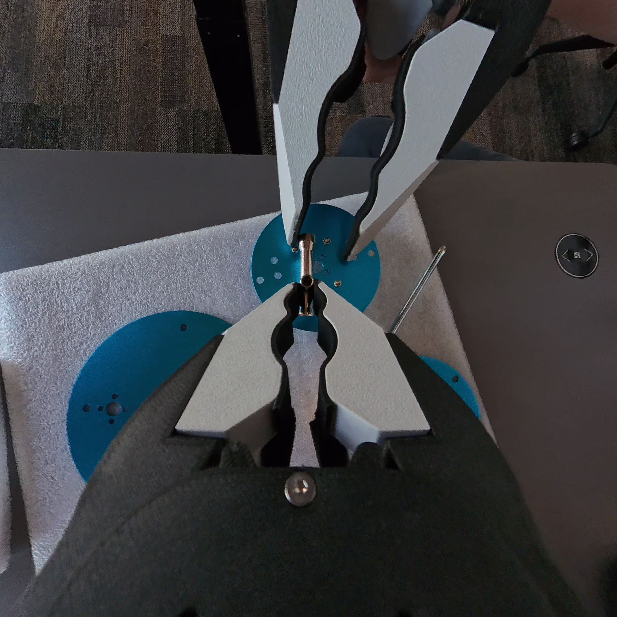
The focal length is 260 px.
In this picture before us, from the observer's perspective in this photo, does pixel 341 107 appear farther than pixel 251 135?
Yes

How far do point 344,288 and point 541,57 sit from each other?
170.5 cm

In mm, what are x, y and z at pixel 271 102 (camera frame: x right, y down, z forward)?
(-140, -768, 966)

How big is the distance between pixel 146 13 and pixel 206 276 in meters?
1.445

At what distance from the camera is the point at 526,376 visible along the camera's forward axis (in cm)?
18.1

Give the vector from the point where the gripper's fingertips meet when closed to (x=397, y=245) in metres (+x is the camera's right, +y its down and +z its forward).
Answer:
(0.063, -0.030, 0.030)

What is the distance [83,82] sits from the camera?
2.984ft

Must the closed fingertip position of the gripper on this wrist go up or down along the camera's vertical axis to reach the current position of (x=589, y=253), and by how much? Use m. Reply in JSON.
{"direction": "up", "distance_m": 0.028}

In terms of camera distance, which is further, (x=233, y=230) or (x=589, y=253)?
(x=589, y=253)

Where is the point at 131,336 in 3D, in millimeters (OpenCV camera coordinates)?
(-108, 17, 159)

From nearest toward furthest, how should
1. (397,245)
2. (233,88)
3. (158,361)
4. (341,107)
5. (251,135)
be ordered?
(158,361), (397,245), (233,88), (251,135), (341,107)

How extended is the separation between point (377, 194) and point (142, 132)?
114.1cm

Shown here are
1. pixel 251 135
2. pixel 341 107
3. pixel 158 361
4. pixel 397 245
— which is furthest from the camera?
pixel 341 107

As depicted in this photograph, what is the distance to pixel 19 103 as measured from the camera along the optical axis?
0.879 metres

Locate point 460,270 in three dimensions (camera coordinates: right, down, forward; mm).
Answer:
(110, -28, 186)

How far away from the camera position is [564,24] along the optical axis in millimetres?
1131

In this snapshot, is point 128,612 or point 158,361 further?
point 158,361

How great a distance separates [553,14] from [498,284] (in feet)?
0.651

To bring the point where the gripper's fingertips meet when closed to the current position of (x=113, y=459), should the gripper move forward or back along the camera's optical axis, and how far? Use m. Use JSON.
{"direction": "back", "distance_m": 0.094}

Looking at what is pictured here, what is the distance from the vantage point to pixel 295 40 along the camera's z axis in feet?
0.322

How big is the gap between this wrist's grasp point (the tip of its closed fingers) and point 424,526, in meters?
0.121

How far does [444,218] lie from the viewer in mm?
191

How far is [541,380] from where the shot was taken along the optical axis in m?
0.181

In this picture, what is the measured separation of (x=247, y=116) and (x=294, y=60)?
0.616 m

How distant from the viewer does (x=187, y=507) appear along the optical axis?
4.8cm

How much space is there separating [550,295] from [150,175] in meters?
0.297

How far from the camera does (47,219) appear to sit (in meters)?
0.167
